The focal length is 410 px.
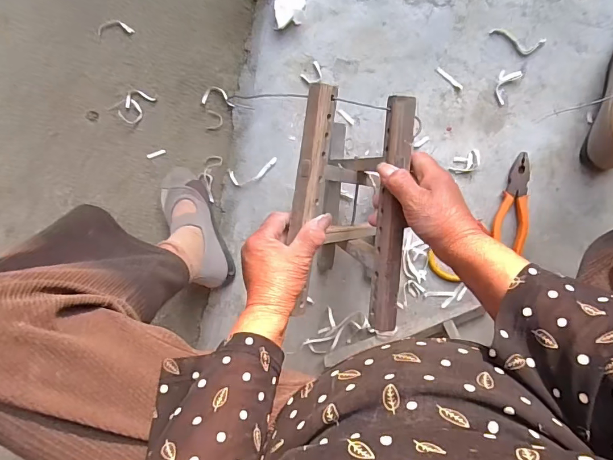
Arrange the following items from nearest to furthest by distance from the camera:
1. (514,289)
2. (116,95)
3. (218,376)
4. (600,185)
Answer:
(514,289) < (218,376) < (600,185) < (116,95)

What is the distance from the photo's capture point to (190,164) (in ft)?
2.634

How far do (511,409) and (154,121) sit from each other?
2.545 feet

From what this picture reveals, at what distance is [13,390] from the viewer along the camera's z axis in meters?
0.315

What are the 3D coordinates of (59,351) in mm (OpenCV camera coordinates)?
(-195, 96, 336)

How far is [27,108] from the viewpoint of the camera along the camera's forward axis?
0.863 metres

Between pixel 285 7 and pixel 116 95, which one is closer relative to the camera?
pixel 285 7

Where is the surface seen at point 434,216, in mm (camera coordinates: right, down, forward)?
(118, -12, 367)

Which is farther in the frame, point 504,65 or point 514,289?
point 504,65

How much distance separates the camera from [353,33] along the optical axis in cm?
70.6

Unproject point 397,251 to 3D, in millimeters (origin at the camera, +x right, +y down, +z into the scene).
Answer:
(97, 23, 424)

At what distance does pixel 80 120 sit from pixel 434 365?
0.821 meters

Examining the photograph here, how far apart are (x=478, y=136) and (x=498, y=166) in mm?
62

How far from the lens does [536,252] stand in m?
0.649

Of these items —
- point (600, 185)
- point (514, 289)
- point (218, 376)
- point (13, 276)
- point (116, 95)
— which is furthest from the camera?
point (116, 95)

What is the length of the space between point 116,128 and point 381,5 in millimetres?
546

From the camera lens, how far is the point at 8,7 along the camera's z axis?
85.7cm

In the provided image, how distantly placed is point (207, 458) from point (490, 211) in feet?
1.865

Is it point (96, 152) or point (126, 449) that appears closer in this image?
point (126, 449)

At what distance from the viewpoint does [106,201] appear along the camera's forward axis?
2.706 feet

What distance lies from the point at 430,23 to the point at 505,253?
508 mm

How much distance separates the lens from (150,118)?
81.5 centimetres

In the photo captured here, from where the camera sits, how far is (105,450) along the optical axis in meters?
0.329
